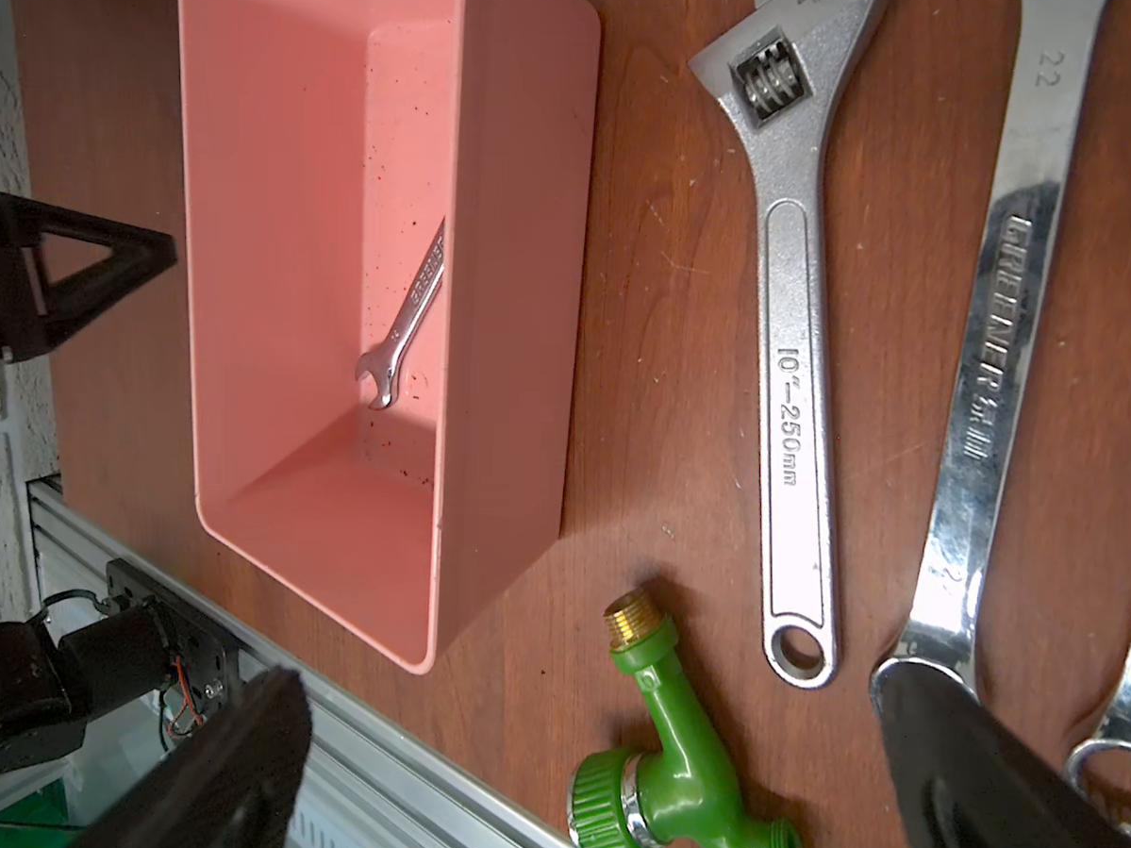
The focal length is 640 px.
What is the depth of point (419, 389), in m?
0.31
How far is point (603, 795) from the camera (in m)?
0.24
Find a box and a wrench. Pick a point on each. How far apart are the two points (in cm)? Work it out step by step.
Box: pixel (520, 229), depth ≈ 20.8 cm
Wrench: pixel (409, 307), depth ≈ 31.0 cm
Gap across the image ≈ 7.0 cm
Depth gap = 31.0 - 20.8 = 10.2 cm
Straight-line distance = sqrt(gap across the image^2 + depth gap^2) = sqrt(7.0^2 + 10.2^2) = 12.4 cm
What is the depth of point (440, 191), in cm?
29.0
